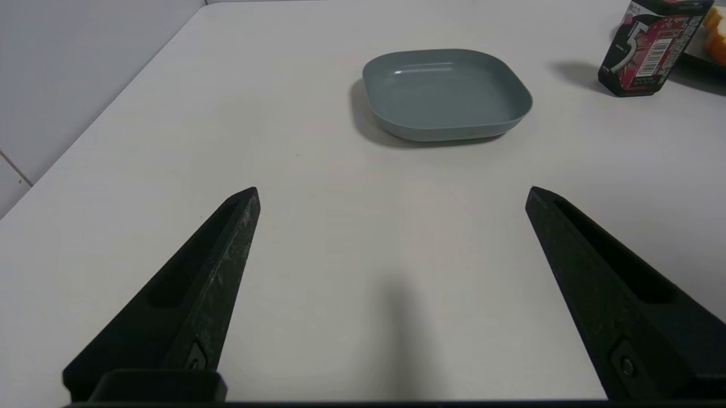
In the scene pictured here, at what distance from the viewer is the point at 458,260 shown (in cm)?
21.6

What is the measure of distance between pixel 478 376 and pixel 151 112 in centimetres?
34.2

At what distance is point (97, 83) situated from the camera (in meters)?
0.339

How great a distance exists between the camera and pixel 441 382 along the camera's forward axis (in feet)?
0.555

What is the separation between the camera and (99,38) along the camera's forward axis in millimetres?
339

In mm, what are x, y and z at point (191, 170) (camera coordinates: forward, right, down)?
(279, -128, -24)

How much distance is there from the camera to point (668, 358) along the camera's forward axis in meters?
0.064

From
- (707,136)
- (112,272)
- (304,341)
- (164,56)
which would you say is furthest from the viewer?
(164,56)

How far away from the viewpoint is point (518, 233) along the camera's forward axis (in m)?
0.228

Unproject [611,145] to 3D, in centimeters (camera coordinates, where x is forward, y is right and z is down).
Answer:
(28.4, 19.7, -4.4)

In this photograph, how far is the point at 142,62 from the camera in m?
0.403

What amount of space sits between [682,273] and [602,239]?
0.552 feet

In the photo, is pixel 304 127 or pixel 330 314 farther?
pixel 304 127

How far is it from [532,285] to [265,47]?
377 mm

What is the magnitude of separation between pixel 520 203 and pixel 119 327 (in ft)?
0.773

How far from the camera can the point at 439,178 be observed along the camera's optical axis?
0.867ft

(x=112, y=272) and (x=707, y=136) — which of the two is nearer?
(x=112, y=272)

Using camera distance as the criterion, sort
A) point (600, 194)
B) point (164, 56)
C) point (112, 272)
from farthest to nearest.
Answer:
point (164, 56) → point (600, 194) → point (112, 272)

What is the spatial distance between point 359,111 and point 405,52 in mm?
84

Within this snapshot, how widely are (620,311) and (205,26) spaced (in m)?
0.541

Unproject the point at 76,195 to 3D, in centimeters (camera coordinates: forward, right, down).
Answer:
(26.5, -20.7, -0.4)

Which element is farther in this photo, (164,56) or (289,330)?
(164,56)

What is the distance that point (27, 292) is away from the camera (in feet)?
0.690
